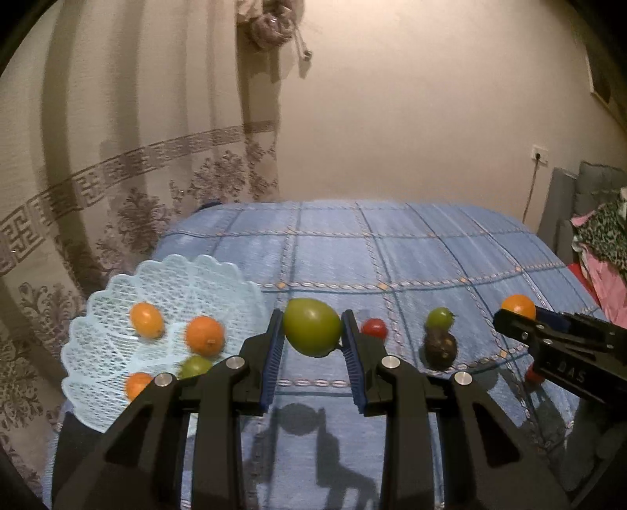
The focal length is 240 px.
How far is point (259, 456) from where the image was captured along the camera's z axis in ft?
0.43

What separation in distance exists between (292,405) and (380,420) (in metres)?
0.07

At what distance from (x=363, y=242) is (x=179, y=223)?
34.9cm

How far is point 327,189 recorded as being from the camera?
1128 millimetres

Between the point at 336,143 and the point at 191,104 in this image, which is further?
the point at 336,143

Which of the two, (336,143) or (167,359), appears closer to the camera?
(167,359)

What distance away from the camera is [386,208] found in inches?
19.91

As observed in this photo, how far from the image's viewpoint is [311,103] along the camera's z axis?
36.43 inches

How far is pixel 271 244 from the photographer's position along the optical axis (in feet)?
1.20

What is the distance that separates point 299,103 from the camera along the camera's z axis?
0.93 metres

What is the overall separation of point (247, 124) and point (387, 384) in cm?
108.7

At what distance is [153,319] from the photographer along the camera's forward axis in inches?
8.18

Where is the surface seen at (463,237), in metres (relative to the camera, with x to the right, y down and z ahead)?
(0.287, -0.038, 0.389)

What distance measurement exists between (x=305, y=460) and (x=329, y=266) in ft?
0.79

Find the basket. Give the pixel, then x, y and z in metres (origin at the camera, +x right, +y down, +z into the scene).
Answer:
(118,298), at (-0.225, 0.048, 0.212)

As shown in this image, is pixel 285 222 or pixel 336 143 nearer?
pixel 285 222

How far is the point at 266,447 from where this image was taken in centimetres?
13.8

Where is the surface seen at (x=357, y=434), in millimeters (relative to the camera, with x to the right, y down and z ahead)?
(36, 138, 149)
